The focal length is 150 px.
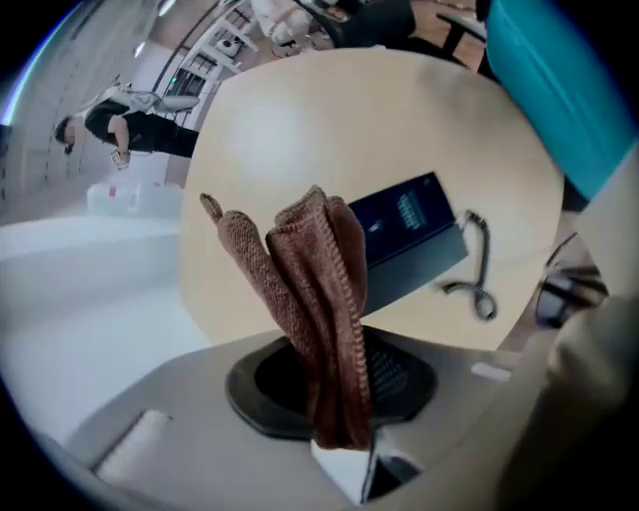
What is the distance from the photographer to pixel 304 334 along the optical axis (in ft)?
0.27

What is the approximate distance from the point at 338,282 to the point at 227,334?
0.49 metres

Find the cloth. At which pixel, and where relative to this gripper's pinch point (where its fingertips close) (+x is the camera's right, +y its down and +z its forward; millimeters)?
[318, 290], offset (-10, -33, -26)

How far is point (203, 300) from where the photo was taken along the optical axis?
0.42m

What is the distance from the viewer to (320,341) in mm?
83

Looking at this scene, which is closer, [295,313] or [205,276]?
[295,313]

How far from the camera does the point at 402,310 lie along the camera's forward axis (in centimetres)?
20.8

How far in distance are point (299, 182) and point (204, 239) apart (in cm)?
33.8

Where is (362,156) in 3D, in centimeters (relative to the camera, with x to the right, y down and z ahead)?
(6.4, -15.0, 20.1)

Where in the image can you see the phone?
(411, 233)

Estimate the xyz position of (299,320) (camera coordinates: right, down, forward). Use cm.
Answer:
(-1.2, 3.7, 8.0)

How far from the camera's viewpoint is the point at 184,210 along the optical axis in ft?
1.39

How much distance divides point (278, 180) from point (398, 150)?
20.8 cm

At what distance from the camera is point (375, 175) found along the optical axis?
0.651 ft

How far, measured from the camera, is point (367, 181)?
20.4 centimetres

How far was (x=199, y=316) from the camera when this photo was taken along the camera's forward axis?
46.3 cm

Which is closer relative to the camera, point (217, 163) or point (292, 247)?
point (292, 247)

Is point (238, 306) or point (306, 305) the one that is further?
point (238, 306)
